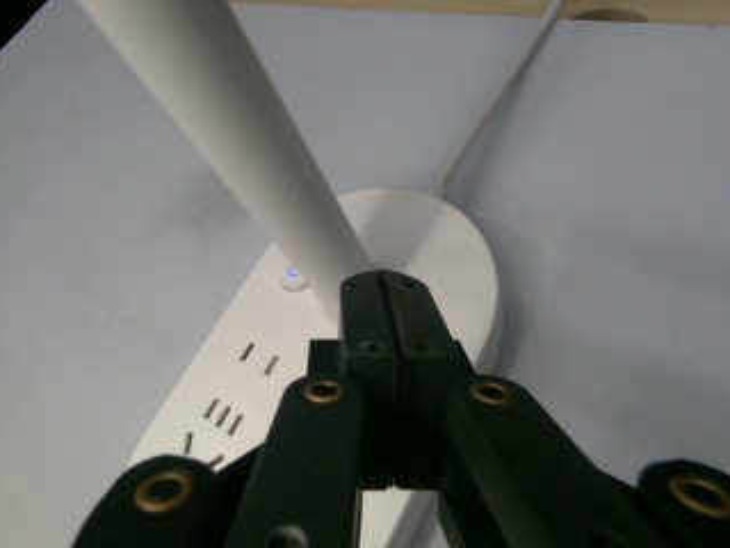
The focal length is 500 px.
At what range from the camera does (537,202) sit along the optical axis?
0.707ft

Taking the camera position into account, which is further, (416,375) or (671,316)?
(671,316)

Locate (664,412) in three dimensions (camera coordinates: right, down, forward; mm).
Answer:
(95, 44, 165)

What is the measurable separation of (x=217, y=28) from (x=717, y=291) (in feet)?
0.589

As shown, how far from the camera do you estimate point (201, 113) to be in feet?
0.317

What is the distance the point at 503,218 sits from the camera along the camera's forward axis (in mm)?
216

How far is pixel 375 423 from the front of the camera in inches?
2.95

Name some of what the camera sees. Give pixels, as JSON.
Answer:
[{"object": "small lit button", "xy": [290, 275]}, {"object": "cord", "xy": [493, 99]}]

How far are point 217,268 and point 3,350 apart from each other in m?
0.143

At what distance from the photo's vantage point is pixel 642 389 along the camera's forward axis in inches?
6.69

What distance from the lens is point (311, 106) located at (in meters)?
0.289

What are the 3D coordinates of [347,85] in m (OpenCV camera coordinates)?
(-0.010, -0.109, 0.288)

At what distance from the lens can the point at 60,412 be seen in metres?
0.235

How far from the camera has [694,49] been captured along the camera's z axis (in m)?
0.228

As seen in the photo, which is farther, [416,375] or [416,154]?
[416,154]

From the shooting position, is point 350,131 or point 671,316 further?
point 350,131

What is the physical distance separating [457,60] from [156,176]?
0.624ft

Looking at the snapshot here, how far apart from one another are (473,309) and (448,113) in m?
0.127
